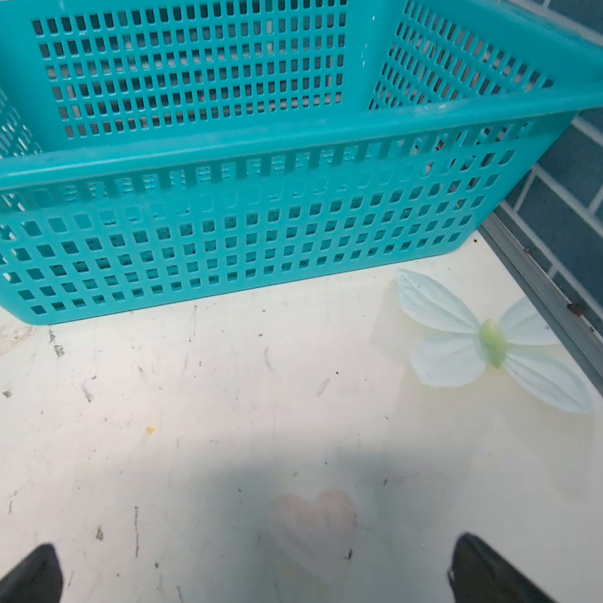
Distance from the claw tips to the teal basket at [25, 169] is estimated at 0.133 m.
